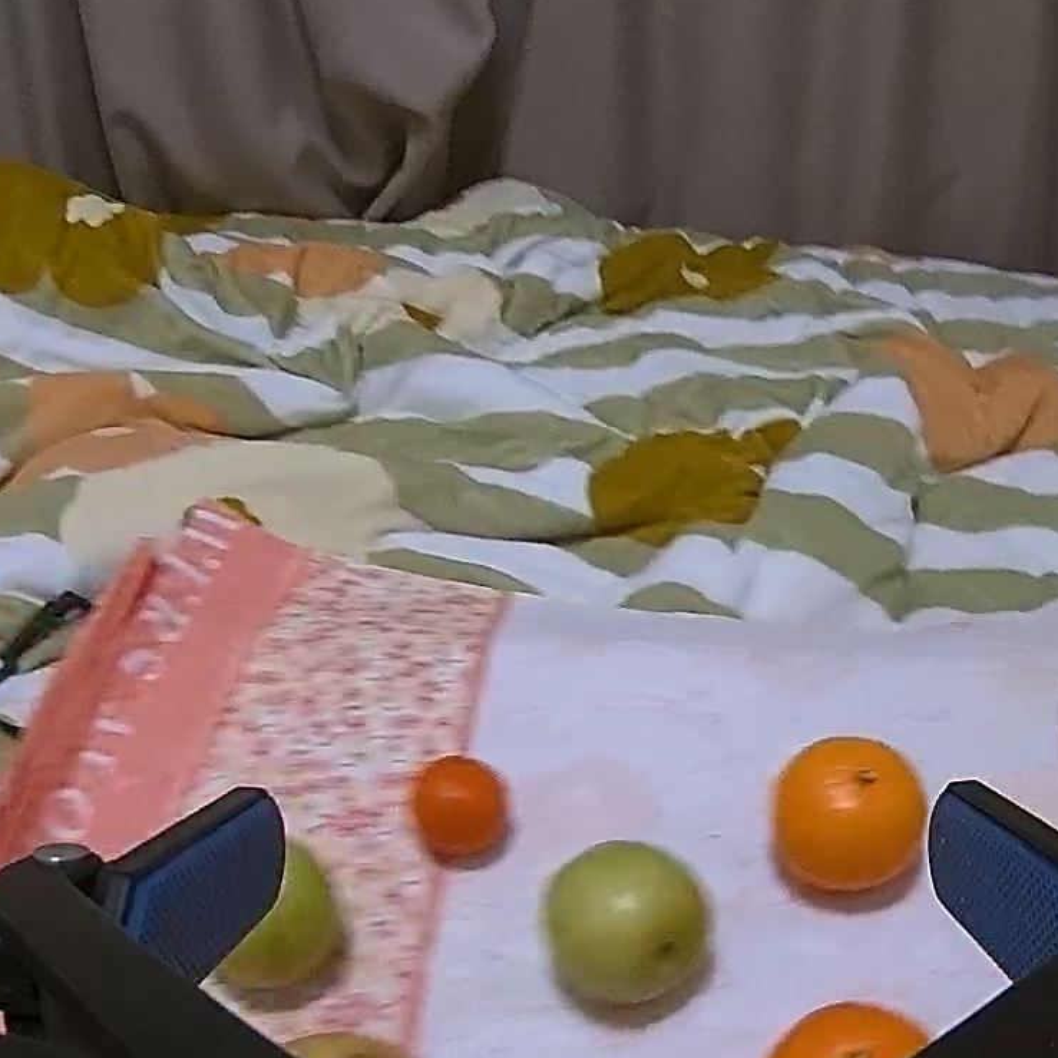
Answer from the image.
With x increasing to the right across the image, is the x-coordinate of the green apple at (x=625, y=919) less than that of the small tangerine at (x=460, y=807)? -> No.
To set a cup at the far right of the pair in the image, next to which object should it go, the small tangerine at (x=460, y=807) or the green apple at (x=625, y=919)? -> The green apple.
